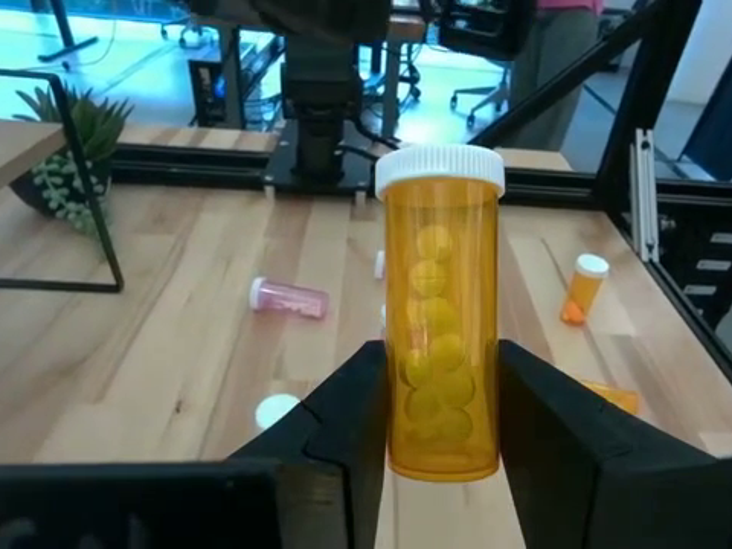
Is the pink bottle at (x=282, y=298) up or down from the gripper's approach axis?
down
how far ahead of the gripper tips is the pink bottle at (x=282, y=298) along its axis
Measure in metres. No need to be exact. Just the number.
0.29
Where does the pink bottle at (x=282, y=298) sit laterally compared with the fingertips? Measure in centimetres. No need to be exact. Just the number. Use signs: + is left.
10
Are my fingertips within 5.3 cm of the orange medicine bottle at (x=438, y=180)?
yes
